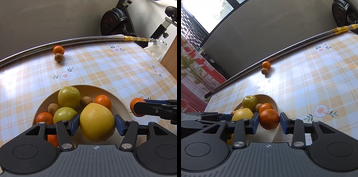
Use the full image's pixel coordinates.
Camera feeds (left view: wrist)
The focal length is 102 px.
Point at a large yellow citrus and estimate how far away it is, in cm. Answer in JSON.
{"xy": [97, 122], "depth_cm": 12.6}
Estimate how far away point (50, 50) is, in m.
0.326
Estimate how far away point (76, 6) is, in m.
0.912
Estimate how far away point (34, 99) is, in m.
0.212
